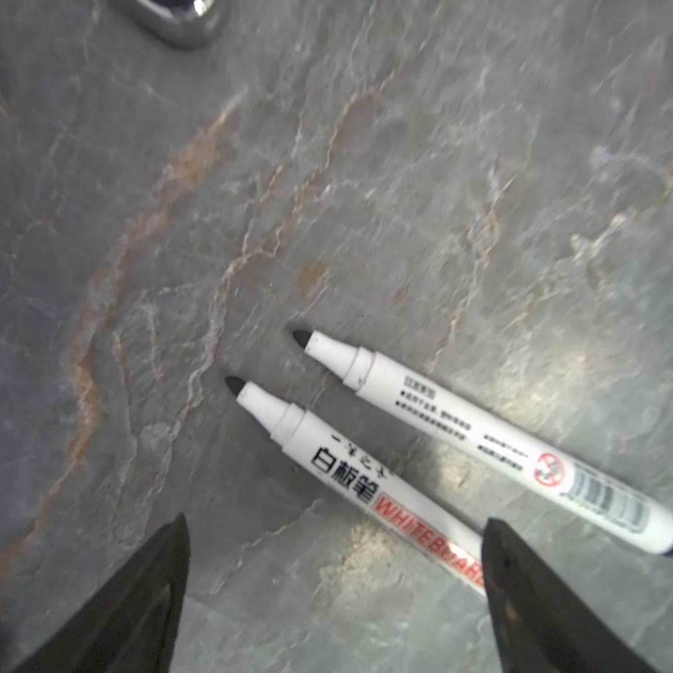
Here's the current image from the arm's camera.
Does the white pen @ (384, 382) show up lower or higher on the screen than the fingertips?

higher

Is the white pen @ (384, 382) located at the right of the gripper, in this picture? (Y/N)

Y

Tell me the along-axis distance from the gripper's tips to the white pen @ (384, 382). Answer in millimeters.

28

